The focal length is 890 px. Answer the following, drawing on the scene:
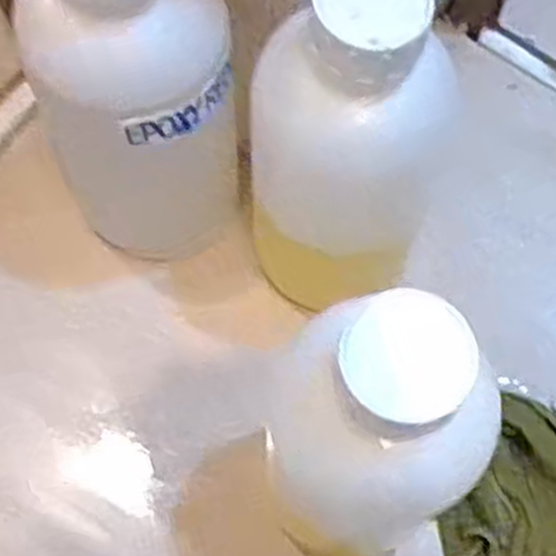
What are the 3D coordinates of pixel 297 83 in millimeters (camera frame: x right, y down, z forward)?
(9, -84, 398)

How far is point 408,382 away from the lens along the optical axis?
0.970 ft

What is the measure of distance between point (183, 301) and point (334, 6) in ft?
0.787

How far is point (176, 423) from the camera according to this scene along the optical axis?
20.51 inches

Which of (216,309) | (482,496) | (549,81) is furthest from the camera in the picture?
(549,81)

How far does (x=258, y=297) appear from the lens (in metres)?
0.545

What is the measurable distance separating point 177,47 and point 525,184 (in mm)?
267

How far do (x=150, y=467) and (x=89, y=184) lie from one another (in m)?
0.183

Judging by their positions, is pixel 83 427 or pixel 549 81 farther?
pixel 549 81

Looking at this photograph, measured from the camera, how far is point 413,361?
29.9 centimetres

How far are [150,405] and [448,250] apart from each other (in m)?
0.205

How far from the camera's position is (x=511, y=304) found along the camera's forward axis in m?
0.550

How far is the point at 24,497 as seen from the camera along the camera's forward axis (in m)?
0.500

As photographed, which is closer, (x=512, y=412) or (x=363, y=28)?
(x=363, y=28)

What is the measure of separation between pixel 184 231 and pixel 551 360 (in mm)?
240

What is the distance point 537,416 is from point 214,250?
21.7 centimetres

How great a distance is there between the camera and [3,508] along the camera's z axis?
49.6 cm

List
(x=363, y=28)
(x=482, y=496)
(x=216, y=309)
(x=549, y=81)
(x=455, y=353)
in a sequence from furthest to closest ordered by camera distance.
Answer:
(x=549, y=81)
(x=216, y=309)
(x=482, y=496)
(x=363, y=28)
(x=455, y=353)

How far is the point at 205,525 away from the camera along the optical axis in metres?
0.496

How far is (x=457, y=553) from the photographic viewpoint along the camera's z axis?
1.568 ft

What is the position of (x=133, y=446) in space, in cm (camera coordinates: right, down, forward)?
(-8.3, 9.7, 51.5)

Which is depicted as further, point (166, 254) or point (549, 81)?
point (549, 81)

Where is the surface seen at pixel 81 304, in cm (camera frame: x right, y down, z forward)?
(-11.8, 1.7, 55.0)
